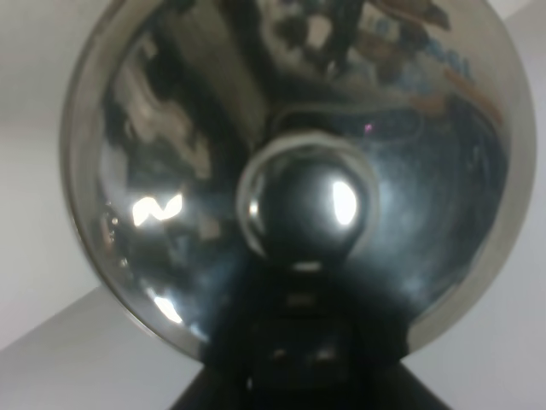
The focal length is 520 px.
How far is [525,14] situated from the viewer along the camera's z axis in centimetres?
34.2

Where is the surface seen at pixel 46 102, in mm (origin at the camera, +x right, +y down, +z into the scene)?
(-102, -46, 234)

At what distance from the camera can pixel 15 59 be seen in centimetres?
20.7

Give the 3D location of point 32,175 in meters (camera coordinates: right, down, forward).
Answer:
(-0.127, -0.016, 0.275)

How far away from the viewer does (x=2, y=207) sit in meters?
0.291

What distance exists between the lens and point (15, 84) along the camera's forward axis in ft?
0.713

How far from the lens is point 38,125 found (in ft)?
0.803

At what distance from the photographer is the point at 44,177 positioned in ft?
0.917

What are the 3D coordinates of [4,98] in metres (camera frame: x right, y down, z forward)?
(-0.114, -0.045, 0.221)

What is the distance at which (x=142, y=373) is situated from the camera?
39.5 cm

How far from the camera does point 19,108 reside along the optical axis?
230 millimetres

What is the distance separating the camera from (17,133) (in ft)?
0.797
